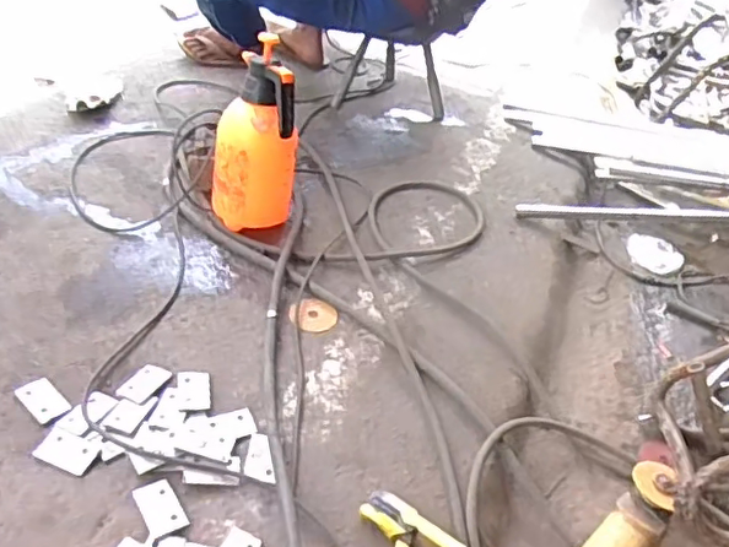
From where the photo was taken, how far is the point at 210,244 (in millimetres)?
1194

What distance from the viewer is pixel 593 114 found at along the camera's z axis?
1920mm

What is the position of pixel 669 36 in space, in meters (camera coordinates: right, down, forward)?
(1.061, -0.826, 2.399)

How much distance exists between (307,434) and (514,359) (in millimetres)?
377

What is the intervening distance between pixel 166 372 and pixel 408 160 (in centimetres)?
78.4

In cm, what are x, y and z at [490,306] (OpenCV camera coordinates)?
(21.3, 5.5, 116.6)

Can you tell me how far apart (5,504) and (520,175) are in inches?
46.29

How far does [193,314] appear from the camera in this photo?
1.06 meters

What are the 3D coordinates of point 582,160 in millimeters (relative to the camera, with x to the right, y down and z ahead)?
(532, -277, 1685)

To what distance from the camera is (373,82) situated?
185.4 cm

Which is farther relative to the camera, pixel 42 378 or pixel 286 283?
pixel 286 283

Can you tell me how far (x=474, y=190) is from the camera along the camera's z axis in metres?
1.45

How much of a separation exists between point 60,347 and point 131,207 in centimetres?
35.1

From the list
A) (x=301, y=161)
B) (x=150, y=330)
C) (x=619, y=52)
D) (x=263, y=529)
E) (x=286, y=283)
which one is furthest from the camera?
(x=619, y=52)

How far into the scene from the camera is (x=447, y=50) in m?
2.05

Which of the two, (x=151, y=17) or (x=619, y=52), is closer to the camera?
(x=151, y=17)

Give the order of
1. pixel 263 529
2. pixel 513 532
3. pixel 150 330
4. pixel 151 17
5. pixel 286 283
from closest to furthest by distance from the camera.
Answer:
1. pixel 263 529
2. pixel 513 532
3. pixel 150 330
4. pixel 286 283
5. pixel 151 17

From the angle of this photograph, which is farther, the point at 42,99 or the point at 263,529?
the point at 42,99

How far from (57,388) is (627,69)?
206.8 cm

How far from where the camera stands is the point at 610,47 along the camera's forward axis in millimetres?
2396

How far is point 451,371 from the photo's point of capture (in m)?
1.03

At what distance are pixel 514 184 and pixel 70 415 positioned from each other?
1.02m

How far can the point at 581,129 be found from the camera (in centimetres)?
173.0
